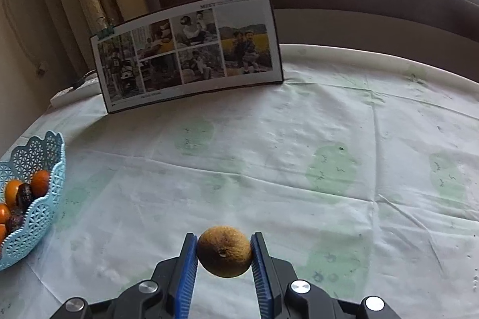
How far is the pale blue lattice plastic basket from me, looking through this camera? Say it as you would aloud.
Twenty-eight centimetres
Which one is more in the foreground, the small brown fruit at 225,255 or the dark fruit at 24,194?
The small brown fruit
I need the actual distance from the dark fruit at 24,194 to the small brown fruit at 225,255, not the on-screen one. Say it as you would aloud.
Twenty-six centimetres
